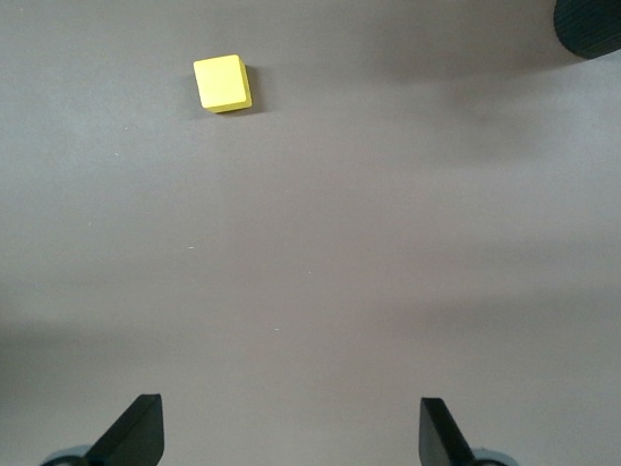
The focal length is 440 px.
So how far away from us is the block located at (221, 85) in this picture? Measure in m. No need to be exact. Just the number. 0.48
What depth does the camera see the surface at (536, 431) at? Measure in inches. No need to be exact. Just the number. 23
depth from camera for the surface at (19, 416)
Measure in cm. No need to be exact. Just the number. 61
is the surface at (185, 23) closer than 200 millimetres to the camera no
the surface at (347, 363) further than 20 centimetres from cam yes
